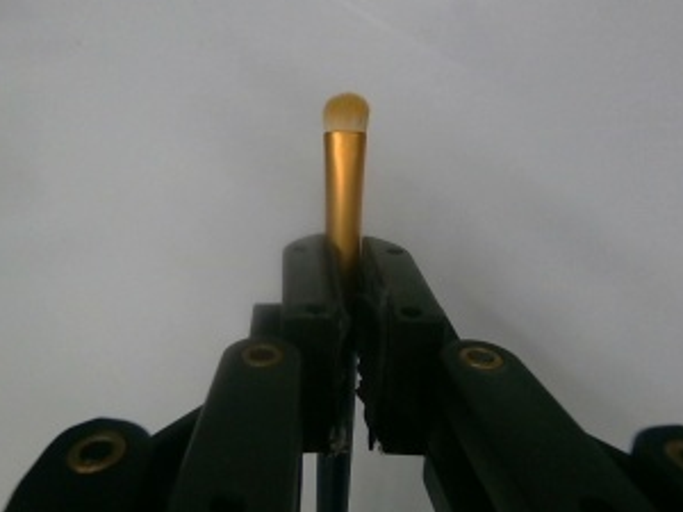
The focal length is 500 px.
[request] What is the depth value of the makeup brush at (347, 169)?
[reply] Its depth is about 8.5 centimeters.
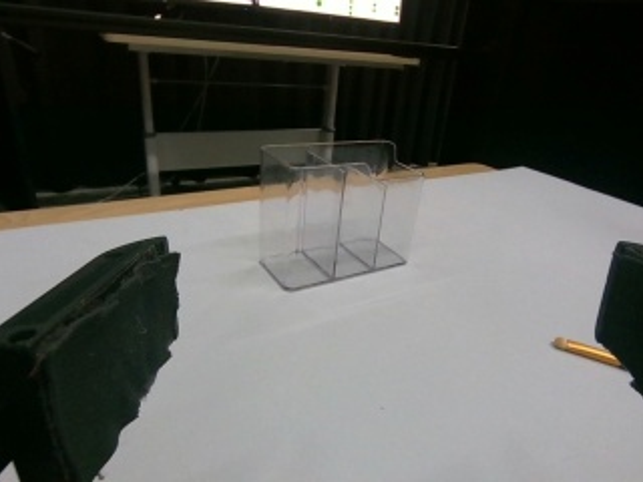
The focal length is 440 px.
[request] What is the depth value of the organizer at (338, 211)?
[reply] Its depth is about 33.8 centimeters.
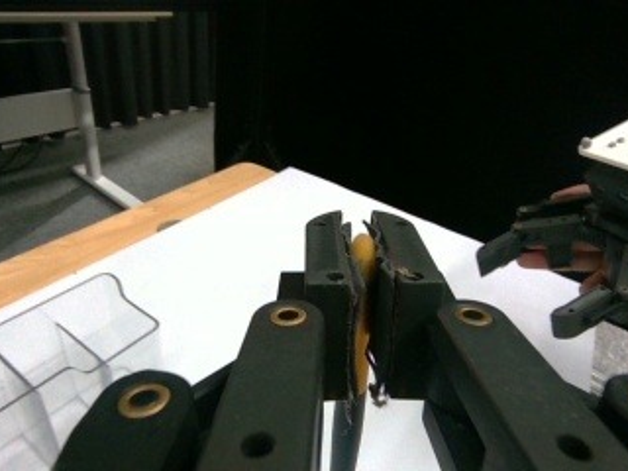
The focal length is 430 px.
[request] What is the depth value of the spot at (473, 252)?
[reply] Its depth is about 59.7 centimeters.
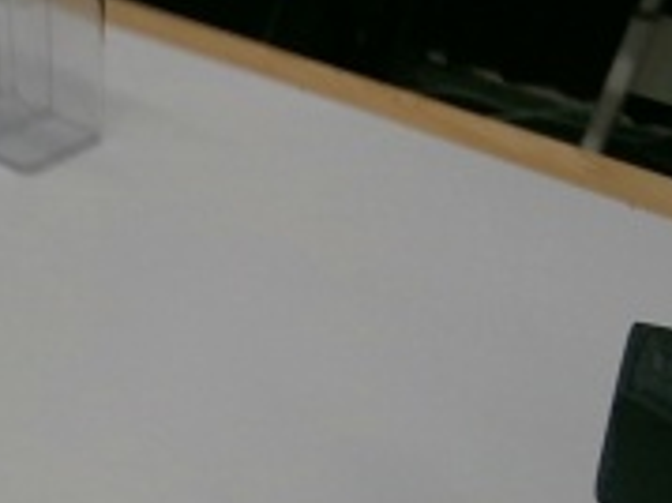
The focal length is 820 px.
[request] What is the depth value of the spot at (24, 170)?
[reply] Its depth is about 39.2 centimeters.
